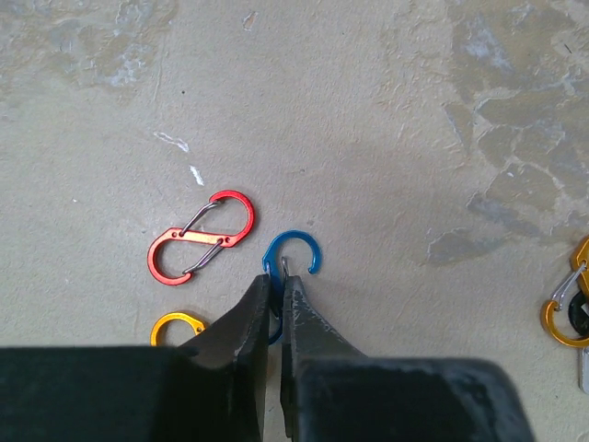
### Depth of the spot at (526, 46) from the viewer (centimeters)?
Looking through the camera, the spot at (526, 46) is about 16 cm away.

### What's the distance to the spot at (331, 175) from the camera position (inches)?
The spot at (331, 175) lies at roughly 6 in from the camera.

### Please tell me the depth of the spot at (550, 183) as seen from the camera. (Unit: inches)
The camera is separated from the spot at (550, 183) by 6 in.

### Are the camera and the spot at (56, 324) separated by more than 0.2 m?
No

